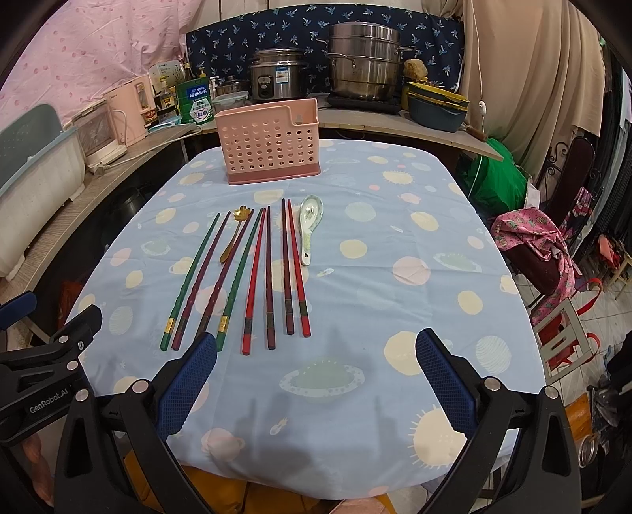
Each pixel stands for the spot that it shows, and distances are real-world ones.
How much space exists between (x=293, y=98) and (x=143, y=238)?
85.3 cm

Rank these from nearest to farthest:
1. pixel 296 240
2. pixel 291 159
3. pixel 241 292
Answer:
pixel 241 292 → pixel 296 240 → pixel 291 159

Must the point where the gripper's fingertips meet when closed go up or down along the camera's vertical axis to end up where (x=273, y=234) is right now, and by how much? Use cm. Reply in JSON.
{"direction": "up", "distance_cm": 8.0}

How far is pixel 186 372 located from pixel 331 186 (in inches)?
15.66

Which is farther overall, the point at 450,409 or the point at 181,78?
the point at 181,78

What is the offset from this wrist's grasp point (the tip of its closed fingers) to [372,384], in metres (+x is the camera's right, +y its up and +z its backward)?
(0.048, -0.070, -0.070)

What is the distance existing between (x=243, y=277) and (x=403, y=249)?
0.208 m

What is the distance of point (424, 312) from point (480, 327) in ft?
0.240

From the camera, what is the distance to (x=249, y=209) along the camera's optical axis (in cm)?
37.3

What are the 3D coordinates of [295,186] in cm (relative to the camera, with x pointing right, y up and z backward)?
(-4.0, 14.2, -42.3)

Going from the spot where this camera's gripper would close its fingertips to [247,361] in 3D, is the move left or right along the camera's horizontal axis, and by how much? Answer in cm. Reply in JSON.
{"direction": "left", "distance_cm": 6.9}

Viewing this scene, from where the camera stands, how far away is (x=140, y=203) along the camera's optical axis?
2.042 ft

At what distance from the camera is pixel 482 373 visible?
0.192 metres

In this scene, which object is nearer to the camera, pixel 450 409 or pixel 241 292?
pixel 450 409

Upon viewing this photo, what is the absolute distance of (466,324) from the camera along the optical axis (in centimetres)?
23.2

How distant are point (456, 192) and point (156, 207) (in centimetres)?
61.8

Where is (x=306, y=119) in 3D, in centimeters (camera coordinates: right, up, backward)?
(-2.3, 29.1, -42.4)

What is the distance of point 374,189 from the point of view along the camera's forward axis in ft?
1.359

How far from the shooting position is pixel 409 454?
0.151m

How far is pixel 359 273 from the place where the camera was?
28.7 centimetres

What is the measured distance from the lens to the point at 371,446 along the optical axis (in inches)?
6.28

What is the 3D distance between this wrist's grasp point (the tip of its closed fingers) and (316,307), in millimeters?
130

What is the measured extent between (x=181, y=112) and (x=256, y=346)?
886mm

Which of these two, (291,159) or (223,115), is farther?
(291,159)

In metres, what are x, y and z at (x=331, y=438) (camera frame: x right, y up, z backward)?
(0.012, -0.144, -0.168)

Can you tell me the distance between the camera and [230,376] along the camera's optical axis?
0.206m

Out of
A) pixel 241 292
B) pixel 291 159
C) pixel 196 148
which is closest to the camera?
pixel 241 292
